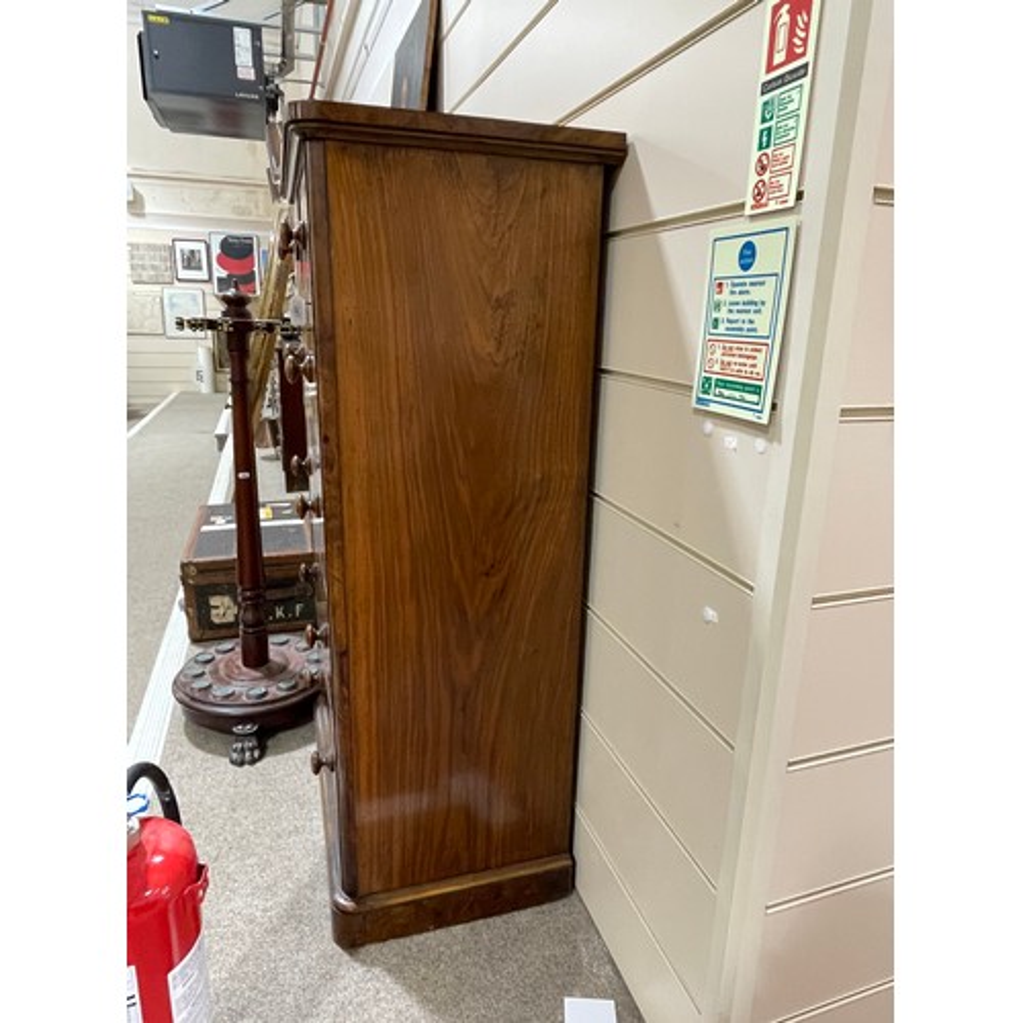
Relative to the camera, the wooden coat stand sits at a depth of 7.1 feet.
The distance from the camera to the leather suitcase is 8.0 feet.
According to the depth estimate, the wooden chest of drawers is 4.7 feet from the camera.
